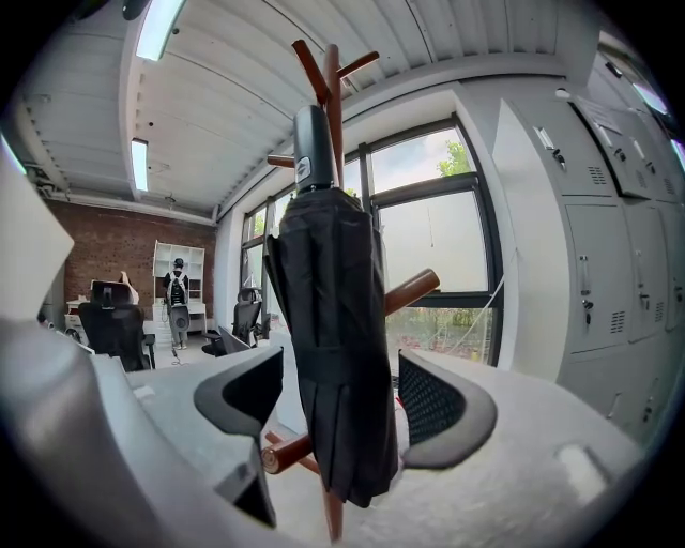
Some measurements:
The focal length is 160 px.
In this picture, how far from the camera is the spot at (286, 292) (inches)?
3.3 inches.
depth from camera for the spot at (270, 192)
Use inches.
87.6 inches.
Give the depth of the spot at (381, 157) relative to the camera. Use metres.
1.340 metres.
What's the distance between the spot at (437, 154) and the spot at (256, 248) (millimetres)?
2744 millimetres.
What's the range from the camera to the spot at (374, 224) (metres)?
1.291 metres.
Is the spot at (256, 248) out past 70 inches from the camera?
Yes.
